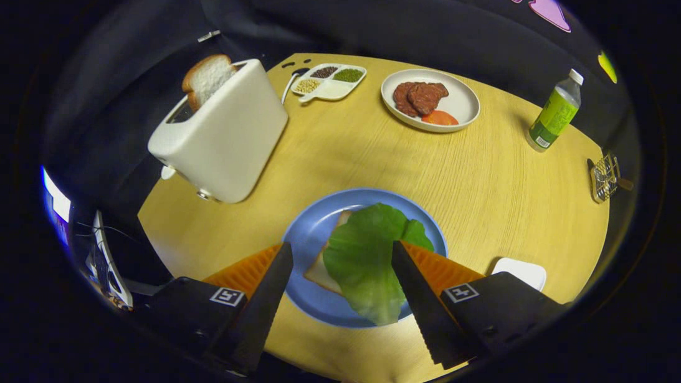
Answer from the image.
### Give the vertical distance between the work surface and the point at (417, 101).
It's 3.1 centimetres up.

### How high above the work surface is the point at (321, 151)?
Its height is 0.0 centimetres.

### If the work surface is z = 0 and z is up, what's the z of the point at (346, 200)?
Its height is 2.0 centimetres.

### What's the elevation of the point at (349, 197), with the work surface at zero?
It's 2.3 centimetres up.

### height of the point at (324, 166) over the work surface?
It's 0.0 centimetres up.

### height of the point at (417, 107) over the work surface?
Its height is 2.6 centimetres.

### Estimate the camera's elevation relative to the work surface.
The camera is at 25.6 centimetres.

